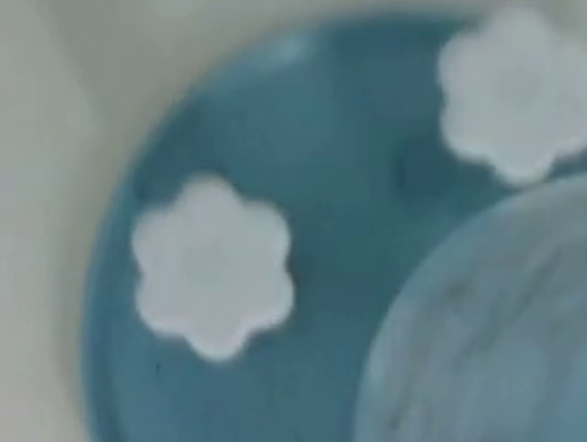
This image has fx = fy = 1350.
**From this vantage point, how far off is the spot at column 320, row 72? A rough figure will do.**
40 centimeters.

**How far away does the spot at column 155, row 289 sit from the point where this was shot? A rough figure will do.**
39 centimeters.

**What depth does the camera see the spot at column 148, row 206 at? A rough figure will do.**
40 centimeters.

**Depth reading at the spot at column 195, row 367? A rough figure will do.**
40 centimeters.

